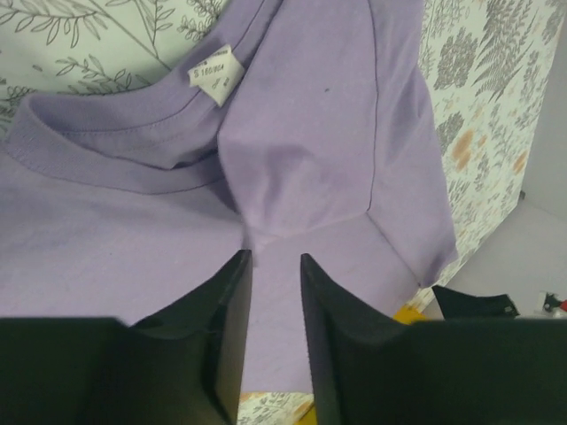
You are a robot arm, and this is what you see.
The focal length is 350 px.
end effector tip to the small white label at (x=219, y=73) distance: 9.6 centimetres
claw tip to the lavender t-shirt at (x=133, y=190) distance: 8.9 centimetres
